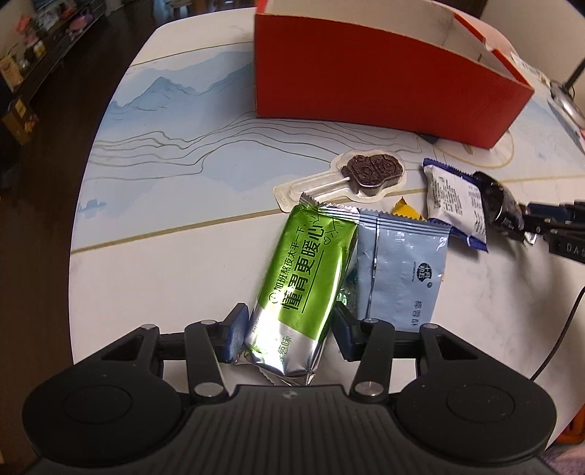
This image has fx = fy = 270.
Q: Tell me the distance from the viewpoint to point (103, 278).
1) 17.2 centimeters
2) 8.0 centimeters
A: 1) 17.2 centimeters
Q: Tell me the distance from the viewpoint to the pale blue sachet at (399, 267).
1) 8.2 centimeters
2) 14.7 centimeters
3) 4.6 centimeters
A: 2) 14.7 centimeters
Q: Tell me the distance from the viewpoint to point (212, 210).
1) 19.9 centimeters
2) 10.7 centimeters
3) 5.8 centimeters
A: 1) 19.9 centimeters
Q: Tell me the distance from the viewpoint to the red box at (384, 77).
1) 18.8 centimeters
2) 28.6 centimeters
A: 1) 18.8 centimeters
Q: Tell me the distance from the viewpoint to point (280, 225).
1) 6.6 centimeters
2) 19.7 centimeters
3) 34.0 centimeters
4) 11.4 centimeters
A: 2) 19.7 centimeters
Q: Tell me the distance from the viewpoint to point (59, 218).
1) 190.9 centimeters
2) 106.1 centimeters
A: 2) 106.1 centimeters
